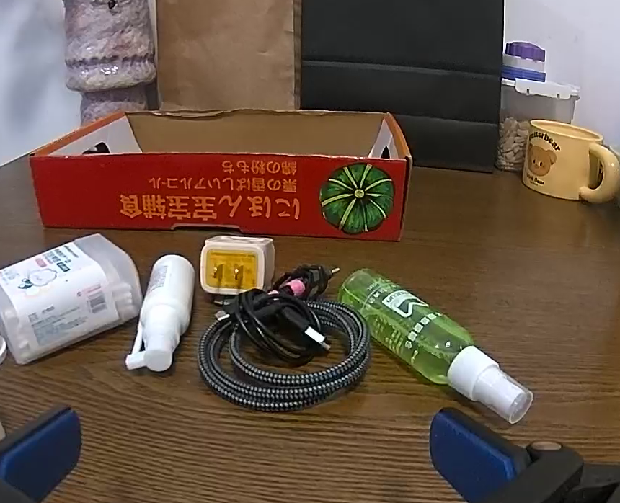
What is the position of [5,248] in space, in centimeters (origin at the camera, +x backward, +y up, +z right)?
(-41.3, 0.5, -26.4)

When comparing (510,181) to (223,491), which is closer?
(223,491)

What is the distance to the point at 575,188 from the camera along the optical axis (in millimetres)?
573

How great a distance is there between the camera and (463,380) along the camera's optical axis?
245mm

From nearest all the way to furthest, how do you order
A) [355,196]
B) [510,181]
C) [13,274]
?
1. [13,274]
2. [355,196]
3. [510,181]

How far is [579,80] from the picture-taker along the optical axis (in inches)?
27.90

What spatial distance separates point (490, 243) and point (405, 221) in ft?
0.27

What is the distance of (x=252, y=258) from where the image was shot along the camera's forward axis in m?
0.32

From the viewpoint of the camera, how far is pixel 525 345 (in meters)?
0.30

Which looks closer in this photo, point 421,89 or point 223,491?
point 223,491

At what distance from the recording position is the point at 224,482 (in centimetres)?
20.3

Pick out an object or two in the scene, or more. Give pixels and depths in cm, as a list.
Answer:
- green spray bottle (430, 341): 26.0 cm
- bear mug (563, 161): 56.6 cm
- white spray bottle (164, 313): 28.1 cm
- open red cardboard box (220, 201): 43.1 cm
- cotton swab box (62, 297): 26.6 cm
- yellow charger (236, 266): 32.0 cm

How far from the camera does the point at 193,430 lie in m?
0.23

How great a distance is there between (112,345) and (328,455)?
0.470 ft

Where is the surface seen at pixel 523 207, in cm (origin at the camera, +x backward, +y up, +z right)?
(-54.3, 4.9, 23.0)

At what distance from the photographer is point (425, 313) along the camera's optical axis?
27.2cm

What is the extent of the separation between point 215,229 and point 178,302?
0.17m

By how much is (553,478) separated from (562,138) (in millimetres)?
569
